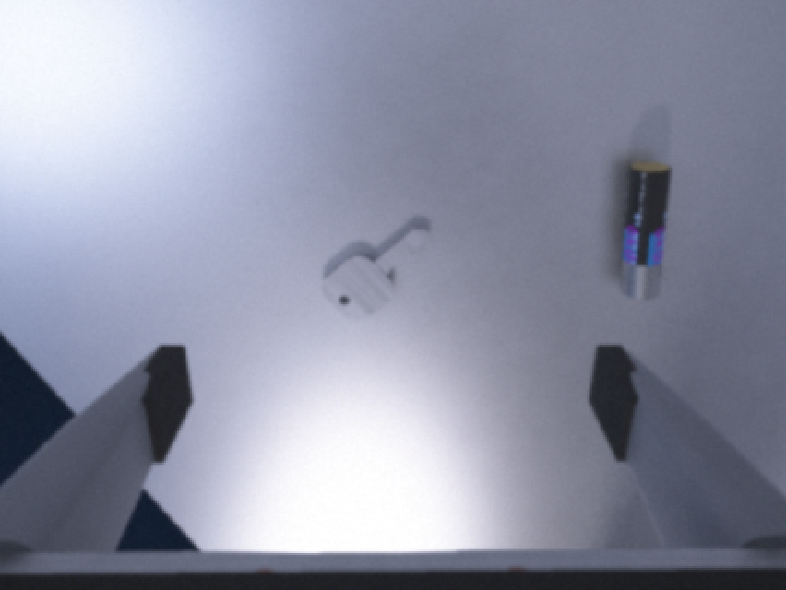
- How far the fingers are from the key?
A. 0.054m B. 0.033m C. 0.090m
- C
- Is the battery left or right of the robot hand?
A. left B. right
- B
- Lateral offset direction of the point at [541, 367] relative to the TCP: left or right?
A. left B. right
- B
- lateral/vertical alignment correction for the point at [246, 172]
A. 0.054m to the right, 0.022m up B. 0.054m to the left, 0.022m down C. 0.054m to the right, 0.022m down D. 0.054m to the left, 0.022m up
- D
